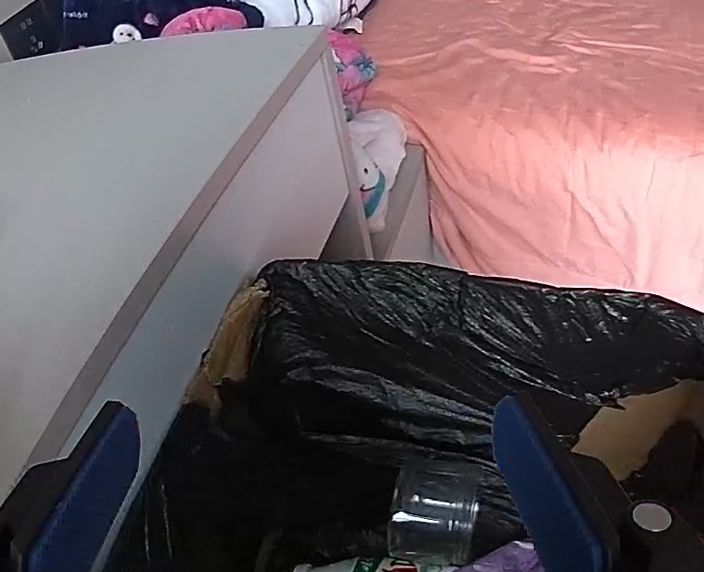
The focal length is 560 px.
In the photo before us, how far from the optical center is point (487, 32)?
96.5cm

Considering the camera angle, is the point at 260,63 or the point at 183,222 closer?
the point at 183,222

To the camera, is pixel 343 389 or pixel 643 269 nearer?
pixel 343 389

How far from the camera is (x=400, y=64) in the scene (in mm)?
912

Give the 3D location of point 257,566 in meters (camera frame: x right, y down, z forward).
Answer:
(-0.075, 0.235, 0.422)

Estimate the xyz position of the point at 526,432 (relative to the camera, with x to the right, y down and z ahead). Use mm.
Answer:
(34, 28, 102)

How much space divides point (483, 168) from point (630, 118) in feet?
0.817

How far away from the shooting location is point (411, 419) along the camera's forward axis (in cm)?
43.4

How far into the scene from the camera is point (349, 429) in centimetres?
44.7

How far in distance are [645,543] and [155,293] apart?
264mm

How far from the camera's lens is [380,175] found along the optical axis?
689 mm

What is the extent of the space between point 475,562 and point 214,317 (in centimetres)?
26.3

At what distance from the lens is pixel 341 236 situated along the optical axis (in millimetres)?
564

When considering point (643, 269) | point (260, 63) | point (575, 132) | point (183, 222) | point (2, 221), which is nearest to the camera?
point (183, 222)

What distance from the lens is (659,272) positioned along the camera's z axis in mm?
828

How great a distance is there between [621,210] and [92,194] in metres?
0.738

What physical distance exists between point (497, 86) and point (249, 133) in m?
0.618

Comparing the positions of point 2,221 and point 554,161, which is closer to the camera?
point 2,221

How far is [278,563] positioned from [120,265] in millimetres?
290

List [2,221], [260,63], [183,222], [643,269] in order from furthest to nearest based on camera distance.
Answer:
[643,269]
[260,63]
[2,221]
[183,222]

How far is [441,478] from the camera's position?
0.418 meters

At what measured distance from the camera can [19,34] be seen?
24.42 inches

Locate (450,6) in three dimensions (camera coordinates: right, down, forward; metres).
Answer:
(0.215, -0.584, 1.065)
